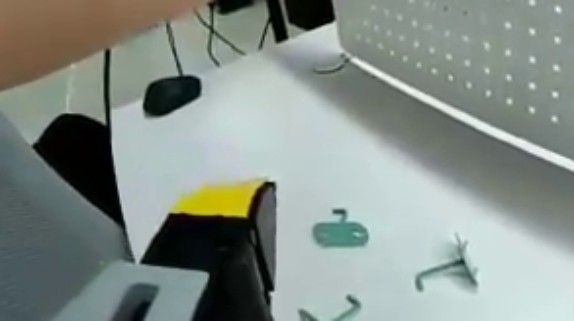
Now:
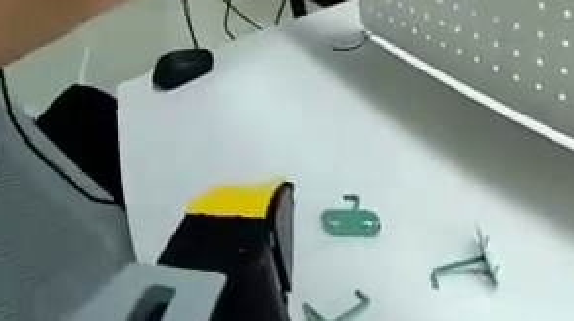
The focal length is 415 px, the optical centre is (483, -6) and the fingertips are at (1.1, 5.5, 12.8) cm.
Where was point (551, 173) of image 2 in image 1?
[525, 181]
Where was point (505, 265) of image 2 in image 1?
[484, 267]
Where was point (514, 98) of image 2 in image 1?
[487, 113]
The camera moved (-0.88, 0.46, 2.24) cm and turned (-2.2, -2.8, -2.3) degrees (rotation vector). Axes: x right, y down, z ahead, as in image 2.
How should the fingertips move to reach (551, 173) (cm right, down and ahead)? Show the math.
Same point in image 1: (525, 181)
Lens distortion: too large to triangulate
Depth by eye ≈ 32.1 cm
Right of the camera ≈ 5.7 cm
Down from the camera ≈ 15.0 cm
Offset = (right, down, depth) - fingertips = (5.7, 15.0, 32.1) - (1.1, 5.5, 12.8) = (4.6, 9.5, 19.3) cm
Between the fingers? no
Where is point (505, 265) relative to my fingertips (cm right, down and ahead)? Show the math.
Same point in image 1: (484, 267)
Lens distortion: too large to triangulate
Depth by eye ≈ 23.6 cm
Right of the camera ≈ 1.4 cm
Down from the camera ≈ 18.2 cm
Offset = (right, down, depth) - fingertips = (1.4, 18.2, 23.6) - (1.1, 5.5, 12.8) = (0.3, 12.7, 10.8) cm
Between the fingers? no
